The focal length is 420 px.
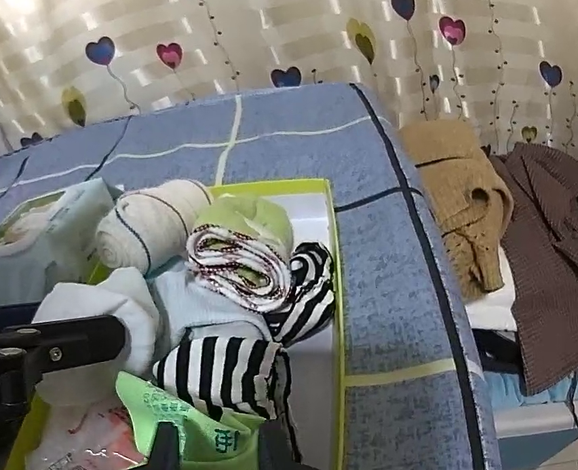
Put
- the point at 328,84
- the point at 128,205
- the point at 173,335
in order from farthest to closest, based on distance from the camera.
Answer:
the point at 328,84, the point at 128,205, the point at 173,335

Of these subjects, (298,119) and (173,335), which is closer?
(173,335)

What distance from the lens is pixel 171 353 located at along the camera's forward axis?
0.542 feet

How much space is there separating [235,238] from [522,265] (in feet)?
1.67

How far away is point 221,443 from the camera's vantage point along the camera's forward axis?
0.392 ft

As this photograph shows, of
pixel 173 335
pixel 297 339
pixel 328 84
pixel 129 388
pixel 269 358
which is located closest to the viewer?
pixel 129 388

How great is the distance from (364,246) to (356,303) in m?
0.05

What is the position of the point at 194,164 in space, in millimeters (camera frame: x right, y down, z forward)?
(-96, -77, 429)

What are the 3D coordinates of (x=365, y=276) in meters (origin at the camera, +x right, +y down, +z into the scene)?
(0.049, 0.025, 0.262)

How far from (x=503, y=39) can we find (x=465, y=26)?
0.08m

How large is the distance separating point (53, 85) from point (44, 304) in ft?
1.98

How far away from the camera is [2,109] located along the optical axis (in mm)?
585

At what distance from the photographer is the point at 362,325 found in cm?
23.1

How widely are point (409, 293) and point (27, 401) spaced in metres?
0.21

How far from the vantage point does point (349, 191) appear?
33.9cm

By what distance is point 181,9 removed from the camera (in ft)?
1.96

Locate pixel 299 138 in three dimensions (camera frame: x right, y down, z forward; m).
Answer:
(0.014, -0.105, 0.445)

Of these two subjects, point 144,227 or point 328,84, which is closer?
point 144,227

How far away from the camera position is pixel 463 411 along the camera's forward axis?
17.5 centimetres

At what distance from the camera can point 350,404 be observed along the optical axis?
7.64 inches

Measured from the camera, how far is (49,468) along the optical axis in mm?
143

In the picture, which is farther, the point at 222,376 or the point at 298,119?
the point at 298,119

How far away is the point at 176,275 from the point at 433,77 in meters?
0.60
